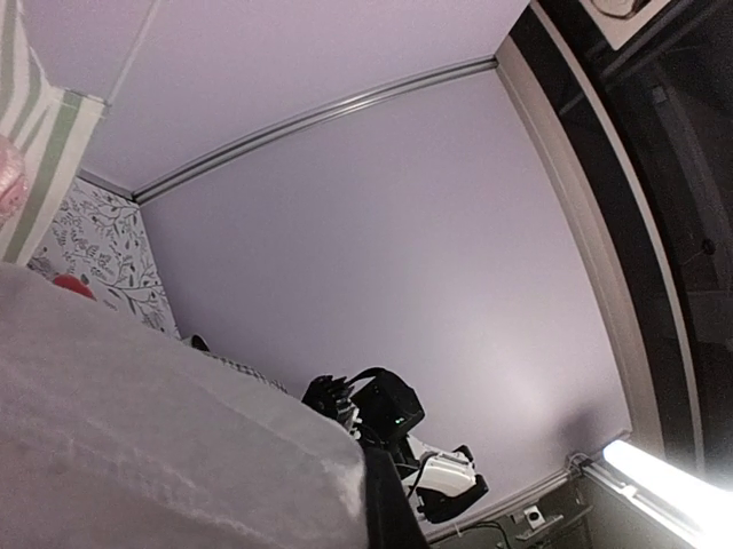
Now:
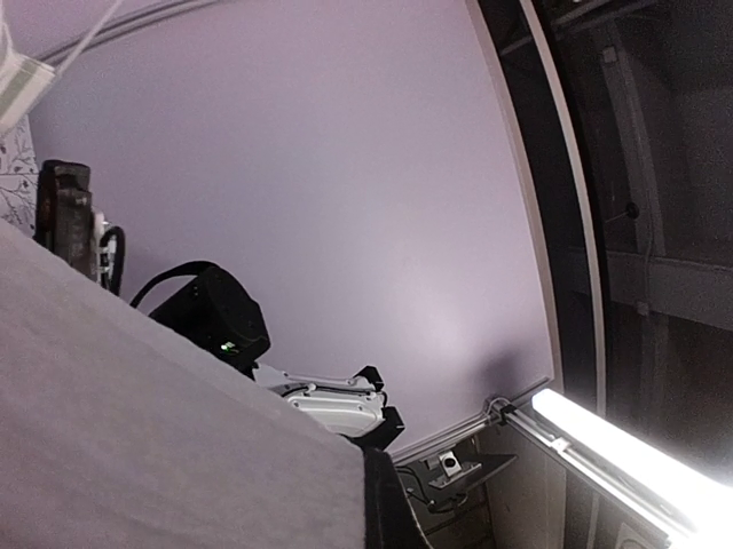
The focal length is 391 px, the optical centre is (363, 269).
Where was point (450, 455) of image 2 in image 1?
[534, 509]
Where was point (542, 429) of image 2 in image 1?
[615, 478]
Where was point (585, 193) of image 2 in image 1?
[659, 239]
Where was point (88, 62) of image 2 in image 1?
[192, 188]
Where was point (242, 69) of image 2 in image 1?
[325, 188]
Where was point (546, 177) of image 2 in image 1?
[622, 228]
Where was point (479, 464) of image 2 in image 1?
[561, 516]
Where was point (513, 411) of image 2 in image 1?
[590, 464]
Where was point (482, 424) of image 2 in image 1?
[564, 479]
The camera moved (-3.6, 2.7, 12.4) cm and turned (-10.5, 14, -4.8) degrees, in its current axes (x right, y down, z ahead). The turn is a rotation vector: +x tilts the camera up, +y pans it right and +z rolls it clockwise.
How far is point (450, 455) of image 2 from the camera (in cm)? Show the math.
Same point in image 1: (534, 509)
Lens distortion: too large to triangulate
Depth ≈ 82.5 cm
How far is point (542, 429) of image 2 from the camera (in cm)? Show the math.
Same point in image 1: (615, 478)
Lens distortion: too large to triangulate
Depth ≈ 69.6 cm
